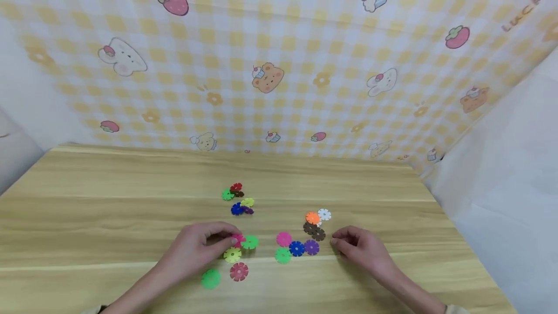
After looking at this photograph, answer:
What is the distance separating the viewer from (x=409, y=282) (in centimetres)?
30.9

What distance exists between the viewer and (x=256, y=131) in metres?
0.527

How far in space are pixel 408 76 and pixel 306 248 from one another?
0.462 m

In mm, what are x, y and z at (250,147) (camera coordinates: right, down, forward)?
(-90, -31, 570)

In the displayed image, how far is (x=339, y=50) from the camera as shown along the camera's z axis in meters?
0.392

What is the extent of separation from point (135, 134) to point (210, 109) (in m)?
0.204

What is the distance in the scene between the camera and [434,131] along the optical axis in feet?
1.882

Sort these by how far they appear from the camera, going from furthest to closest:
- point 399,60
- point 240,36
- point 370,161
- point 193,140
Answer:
1. point 370,161
2. point 193,140
3. point 399,60
4. point 240,36

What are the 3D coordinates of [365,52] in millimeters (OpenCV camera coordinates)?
(163, -225, 396)

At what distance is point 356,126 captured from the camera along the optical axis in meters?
0.539

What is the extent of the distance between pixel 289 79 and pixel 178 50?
0.211 metres

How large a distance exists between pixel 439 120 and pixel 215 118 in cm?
58.5

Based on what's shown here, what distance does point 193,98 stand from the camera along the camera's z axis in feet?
1.429

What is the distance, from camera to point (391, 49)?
0.392 meters

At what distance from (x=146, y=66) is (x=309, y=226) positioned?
48.0 centimetres

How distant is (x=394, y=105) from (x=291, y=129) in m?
0.262

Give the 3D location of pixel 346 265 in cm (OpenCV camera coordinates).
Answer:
(12.3, 22.9, 38.8)

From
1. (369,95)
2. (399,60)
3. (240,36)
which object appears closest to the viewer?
(240,36)

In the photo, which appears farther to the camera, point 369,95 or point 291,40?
point 369,95

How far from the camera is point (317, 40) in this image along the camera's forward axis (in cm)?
37.6

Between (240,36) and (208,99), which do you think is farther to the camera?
(208,99)

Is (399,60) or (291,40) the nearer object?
(291,40)

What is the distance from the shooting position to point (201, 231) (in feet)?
1.026
